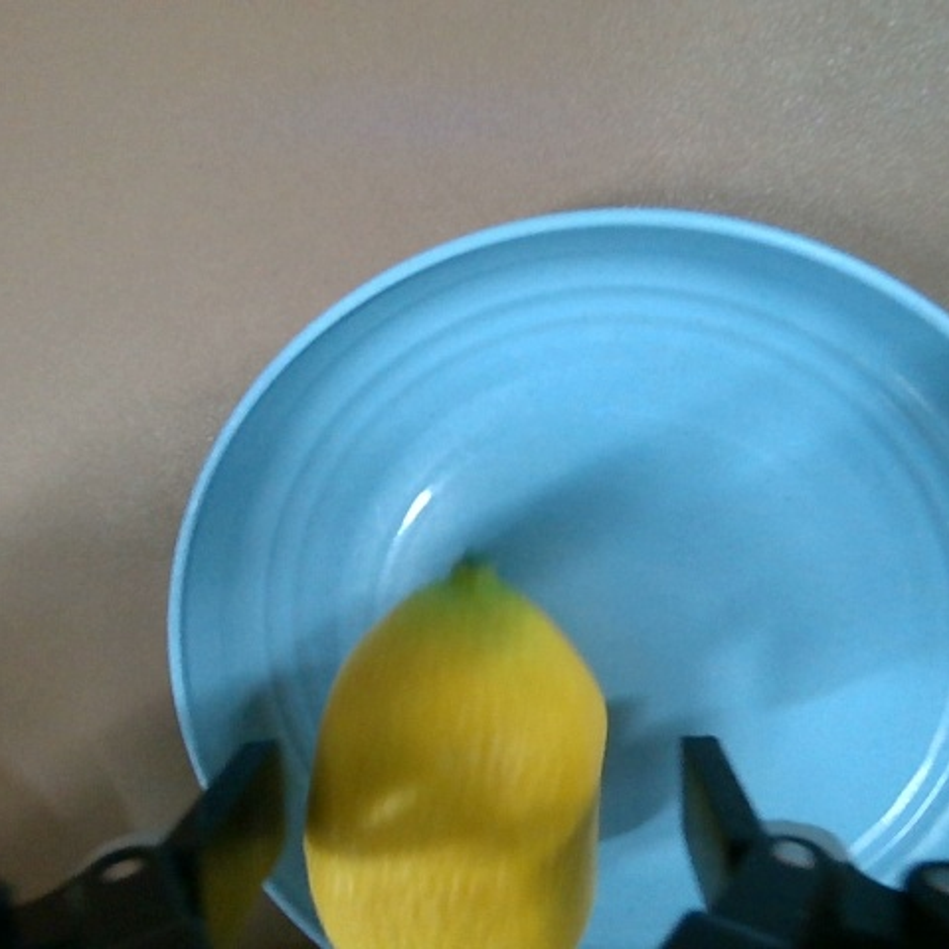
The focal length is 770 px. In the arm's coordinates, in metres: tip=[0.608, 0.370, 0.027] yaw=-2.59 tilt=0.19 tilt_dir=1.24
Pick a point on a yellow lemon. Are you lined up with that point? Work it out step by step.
Yellow lemon: pixel (459, 762)
Spot straight below the gripper: (484, 756)
Offset right in the image ~ 0.001 m
Offset up in the image ~ 0.016 m
Image right, in the arm's axes = (cos(yaw), sin(yaw)) = (cos(-2.59), sin(-2.59)) = (-0.852, -0.524)
Image up, in the arm's axes = (-sin(yaw), cos(yaw)) = (0.524, -0.852)
Move = offset right * image right + offset up * image up = 0.001 * (-0.852, -0.524) + 0.016 * (0.524, -0.852) = (0.008, -0.014) m
New position = tip + move = (0.608, 0.370) + (0.008, -0.014) = (0.616, 0.356) m
Distance to move = sqrt(0.008**2 + (-0.014)**2) = 0.016 m
Lined up (within 0.02 m)? 0.016 < 0.02, so yes
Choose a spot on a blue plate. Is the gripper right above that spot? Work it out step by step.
Blue plate: pixel (787, 536)
Spot straight below the gripper: (484, 756)
Offset right in the image ~ 0.064 m
Offset up in the image ~ 0.044 m
Image right, in the arm's axes = (cos(yaw), sin(yaw)) = (cos(-2.59), sin(-2.59)) = (-0.852, -0.524)
Image up, in the arm's axes = (-sin(yaw), cos(yaw)) = (0.524, -0.852)
Move = offset right * image right + offset up * image up = 0.064 * (-0.852, -0.524) + 0.044 * (0.524, -0.852) = (-0.031, -0.071) m
New position = tip + move = (0.608, 0.370) + (-0.031, -0.071) = (0.577, 0.299) m
Distance to move = sqrt((-0.031)**2 + (-0.071)**2) = 0.077 m
Lined up (within 0.02 m)? 0.077 >= 0.02, so no
